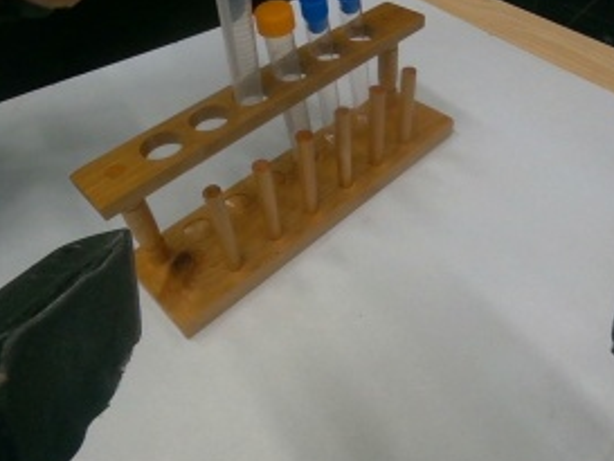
**Is the point at 291,437 nearer than 50 cm to the camera or not?**
yes

**I want to know how far the point at 610,16 is from the point at 286,270.**
Straight-line distance, the point at 610,16 to the point at 286,270: 150.7 cm.

**the depth at the point at 277,109?**
The camera sees the point at 277,109 at a depth of 27.1 cm.

**Which is further off, the point at 610,16 or the point at 172,349?**
Of the point at 610,16 and the point at 172,349, the one sitting further away is the point at 610,16.

**What's the distance from my viewpoint to the point at 286,270?**
The camera sees the point at 286,270 at a depth of 29.8 cm.

**I'd like the distance from the camera to the point at 190,147.**
The estimated depth of the point at 190,147 from the camera is 24.9 cm.

**So how far away from us is the point at 540,261 in this picture?**
The distance from the camera to the point at 540,261 comes out to 28.2 cm.

**In three-dimensional space, how far apart are the point at 540,261 and the point at 291,437?**
The real-world distance between the point at 540,261 and the point at 291,437 is approximately 17.2 cm.

